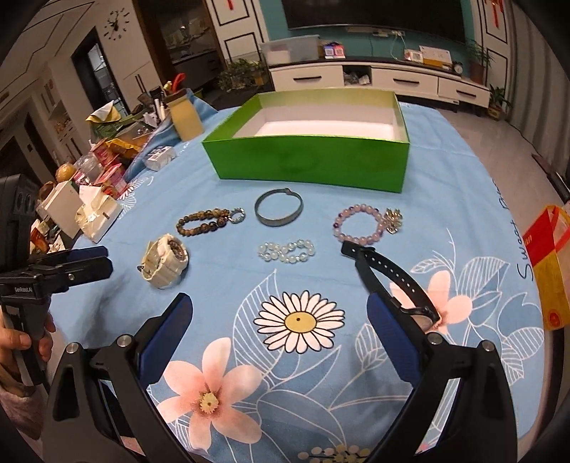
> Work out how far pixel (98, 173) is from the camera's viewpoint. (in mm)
509 mm or so.
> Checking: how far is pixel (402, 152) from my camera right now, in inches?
I'd estimate 7.8 in.
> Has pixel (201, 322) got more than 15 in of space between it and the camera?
No.
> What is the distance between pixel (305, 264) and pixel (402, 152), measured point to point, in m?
About 0.158 m, straight-line.
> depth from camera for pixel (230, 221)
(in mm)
About 271 mm from the camera.
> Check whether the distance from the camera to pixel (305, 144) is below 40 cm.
Yes.
